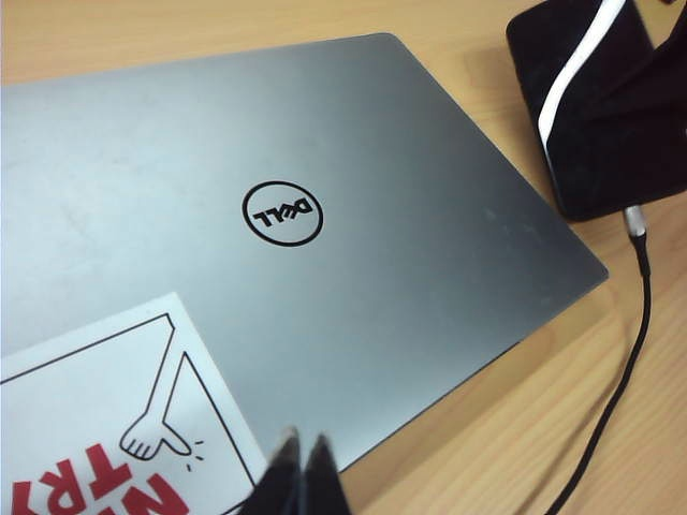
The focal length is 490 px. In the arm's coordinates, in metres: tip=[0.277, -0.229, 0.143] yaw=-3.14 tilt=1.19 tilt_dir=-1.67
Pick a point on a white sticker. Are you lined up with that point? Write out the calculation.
White sticker: at (122, 421)
Spot straight below the gripper: below the image
Error right in the image: about -0.051 m
Error up in the image: about 0.031 m
Image right, in the arm's axes = (cos(yaw), sin(yaw)) = (cos(-3.14), sin(-3.14)) = (-1.000, -0.002)
Image up, in the arm's axes = (-sin(yaw), cos(yaw)) = (0.002, -1.000)
Move = error right * image right + error up * image up = -0.051 * (-1.000, -0.002) + 0.031 * (0.002, -1.000) = (0.051, -0.031) m
New position = tip + move = (0.277, -0.229) + (0.051, -0.031) = (0.328, -0.260) m
Length of the move = sqrt(0.051^2 + (-0.031)^2) = 0.060 m
Lined up (within 0.02 m)? 0.060 >= 0.02, so no
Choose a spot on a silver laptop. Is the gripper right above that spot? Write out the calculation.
Silver laptop: at (351, 247)
Spot straight below the gripper: below the image
Error right in the image: about 0.028 m
Error up in the image: about 0.126 m
Image right, in the arm's axes = (cos(yaw), sin(yaw)) = (cos(-3.14), sin(-3.14)) = (-1.000, -0.002)
Image up, in the arm's axes = (-sin(yaw), cos(yaw)) = (0.002, -1.000)
Move = error right * image right + error up * image up = 0.028 * (-1.000, -0.002) + 0.126 * (0.002, -1.000) = (-0.028, -0.126) m
New position = tip + move = (0.277, -0.229) + (-0.028, -0.126) = (0.249, -0.355) m
Length of the move = sqrt((-0.028)^2 + (-0.126)^2) = 0.129 m
Lined up (within 0.02 m)? 0.129 >= 0.02, so no
